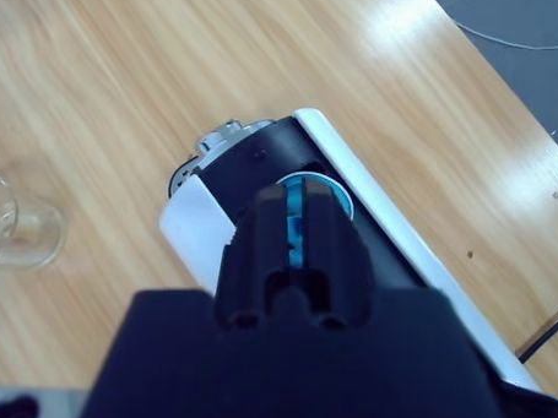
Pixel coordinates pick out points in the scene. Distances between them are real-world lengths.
The distance from pixel [144, 34] to pixel [134, 128] is 11.1 cm.
Of pixel [518, 21] and pixel [144, 34], the one with the larger depth is pixel [518, 21].
The distance separating pixel [32, 334] and pixel [505, 191] is roughly 49.8 cm.
Of pixel [152, 280] and pixel [505, 191], the one farther from the camera is pixel [505, 191].
In the real scene, pixel [152, 280] and pixel [412, 244] are separated by 25.9 cm, point to point.
Pixel [32, 334] is farther from the camera than pixel [412, 244] by 16.0 cm.
